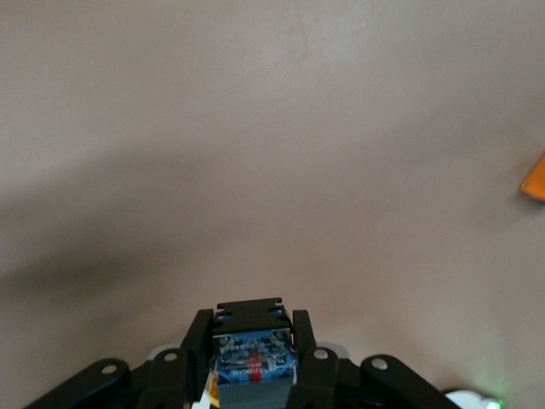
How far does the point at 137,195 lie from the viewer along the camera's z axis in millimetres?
412

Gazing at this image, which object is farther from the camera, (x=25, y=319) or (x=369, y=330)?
(x=369, y=330)

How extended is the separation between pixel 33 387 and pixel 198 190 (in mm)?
369

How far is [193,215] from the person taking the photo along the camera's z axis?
0.432m

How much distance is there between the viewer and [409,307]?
535 millimetres

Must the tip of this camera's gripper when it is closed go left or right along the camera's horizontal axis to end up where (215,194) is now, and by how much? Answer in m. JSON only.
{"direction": "left", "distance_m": 0.065}

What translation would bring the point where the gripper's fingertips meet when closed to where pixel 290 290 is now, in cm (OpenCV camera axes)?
(3.5, 6.5, 32.4)

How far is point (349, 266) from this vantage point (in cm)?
49.3

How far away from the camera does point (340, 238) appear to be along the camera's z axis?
1.563 feet

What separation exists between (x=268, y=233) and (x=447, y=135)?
0.284 meters

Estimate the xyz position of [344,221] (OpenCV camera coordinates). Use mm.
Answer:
(100, 22, 470)

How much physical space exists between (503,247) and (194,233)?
489 mm

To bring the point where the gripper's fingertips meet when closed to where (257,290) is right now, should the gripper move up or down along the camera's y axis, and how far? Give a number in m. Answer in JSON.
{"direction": "down", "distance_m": 0.064}

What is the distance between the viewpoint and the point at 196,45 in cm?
37.4

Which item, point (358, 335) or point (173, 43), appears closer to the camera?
point (173, 43)

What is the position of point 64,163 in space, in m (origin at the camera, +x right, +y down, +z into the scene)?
(-0.249, -0.051, 0.387)

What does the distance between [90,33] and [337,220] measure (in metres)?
0.373

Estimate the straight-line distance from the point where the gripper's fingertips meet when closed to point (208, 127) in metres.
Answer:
0.294

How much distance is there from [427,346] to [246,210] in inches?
15.99

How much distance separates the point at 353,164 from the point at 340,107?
3.08 inches

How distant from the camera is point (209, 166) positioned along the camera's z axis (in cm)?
41.7

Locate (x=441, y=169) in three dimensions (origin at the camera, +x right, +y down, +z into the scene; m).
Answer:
(0.240, -0.053, 0.471)

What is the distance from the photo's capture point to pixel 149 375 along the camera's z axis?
10.8 centimetres

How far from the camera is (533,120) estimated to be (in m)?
0.472

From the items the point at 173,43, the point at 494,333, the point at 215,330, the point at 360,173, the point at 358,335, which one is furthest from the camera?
the point at 494,333

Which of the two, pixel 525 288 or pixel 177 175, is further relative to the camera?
pixel 525 288

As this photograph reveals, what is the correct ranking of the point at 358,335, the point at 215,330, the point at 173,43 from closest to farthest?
the point at 215,330 → the point at 173,43 → the point at 358,335
